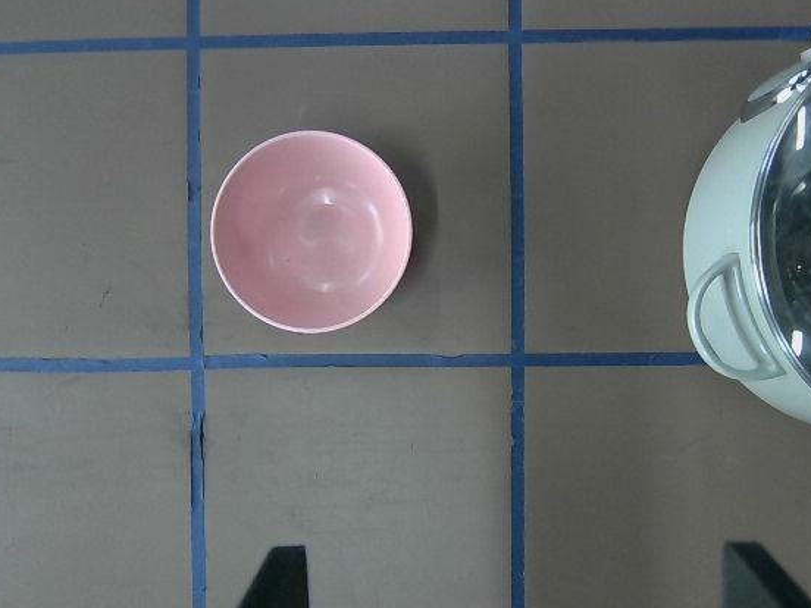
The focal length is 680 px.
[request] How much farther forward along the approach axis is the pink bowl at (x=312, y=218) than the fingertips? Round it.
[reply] Approximately 35 cm.
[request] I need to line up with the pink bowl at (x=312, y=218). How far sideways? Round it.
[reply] It comes to 12 cm left.
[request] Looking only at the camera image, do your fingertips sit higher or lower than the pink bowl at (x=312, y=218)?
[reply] In the camera image, the fingertips appear lower than the pink bowl at (x=312, y=218).
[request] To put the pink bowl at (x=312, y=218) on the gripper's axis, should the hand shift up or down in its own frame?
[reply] It's up.
